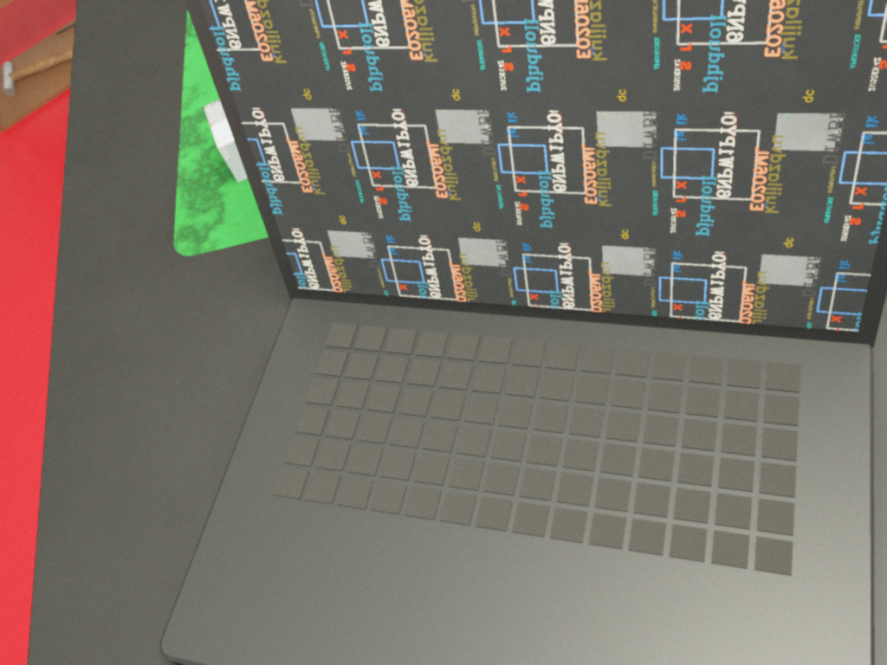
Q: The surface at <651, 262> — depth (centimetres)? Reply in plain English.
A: The surface at <651, 262> has a depth from the camera of 46.2 cm.
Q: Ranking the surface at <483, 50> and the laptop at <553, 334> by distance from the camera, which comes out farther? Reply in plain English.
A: Of the surface at <483, 50> and the laptop at <553, 334>, the one with the larger depth is the laptop at <553, 334>.
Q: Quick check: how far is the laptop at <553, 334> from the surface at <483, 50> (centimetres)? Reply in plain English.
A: Taking depth into account, the laptop at <553, 334> and the surface at <483, 50> are 16.8 cm apart.
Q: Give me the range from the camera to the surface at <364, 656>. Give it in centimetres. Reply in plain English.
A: The z-distance from the camera to the surface at <364, 656> is 43.0 cm.
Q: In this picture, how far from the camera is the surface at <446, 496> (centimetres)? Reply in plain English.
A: Relative to the camera, the surface at <446, 496> sits at a depth of 46.4 cm.
